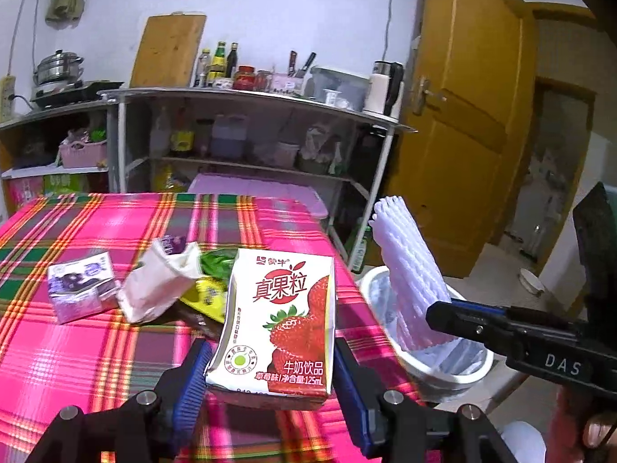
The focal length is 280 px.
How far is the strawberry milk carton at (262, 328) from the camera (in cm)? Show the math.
Physical span: about 4.6 cm
Edges: (224, 325), (333, 334)
Span in the image = sqrt((333 - 224)^2 + (334 - 325)^2) = 109 px
Depth = focal length * physical span / span in the image = 280 * 4.6 / 109 = 11.8 cm
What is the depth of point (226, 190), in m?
1.04
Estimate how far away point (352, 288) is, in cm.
32.7
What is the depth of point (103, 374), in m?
0.18
